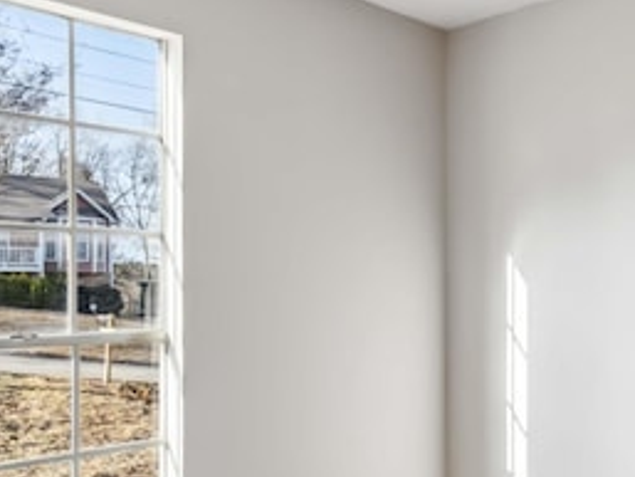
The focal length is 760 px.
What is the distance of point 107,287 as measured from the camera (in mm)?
2860

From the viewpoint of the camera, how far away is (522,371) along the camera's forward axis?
3.28 meters

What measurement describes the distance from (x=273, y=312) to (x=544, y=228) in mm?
1202

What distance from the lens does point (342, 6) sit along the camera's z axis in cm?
340

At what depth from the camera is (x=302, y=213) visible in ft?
10.5

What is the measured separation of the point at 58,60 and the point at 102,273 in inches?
27.2

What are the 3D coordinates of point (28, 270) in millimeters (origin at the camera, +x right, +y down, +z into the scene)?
(-873, 118, 2706)

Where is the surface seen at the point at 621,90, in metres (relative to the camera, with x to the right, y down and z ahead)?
(1.22, -0.61, 2.97)

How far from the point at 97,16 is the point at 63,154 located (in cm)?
46

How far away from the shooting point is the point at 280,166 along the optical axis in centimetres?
315

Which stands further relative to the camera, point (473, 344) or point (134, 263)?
point (473, 344)

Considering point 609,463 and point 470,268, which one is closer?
point 609,463

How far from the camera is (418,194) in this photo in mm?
3626

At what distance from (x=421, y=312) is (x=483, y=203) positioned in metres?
0.59

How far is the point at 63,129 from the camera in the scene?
111 inches

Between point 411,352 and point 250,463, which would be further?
point 411,352

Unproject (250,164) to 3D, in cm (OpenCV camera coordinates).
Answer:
(-23, -27, 308)

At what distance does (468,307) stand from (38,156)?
6.08 ft

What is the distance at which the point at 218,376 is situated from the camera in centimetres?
294

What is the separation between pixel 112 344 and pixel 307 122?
114 cm

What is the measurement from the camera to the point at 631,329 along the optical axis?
2.84 metres
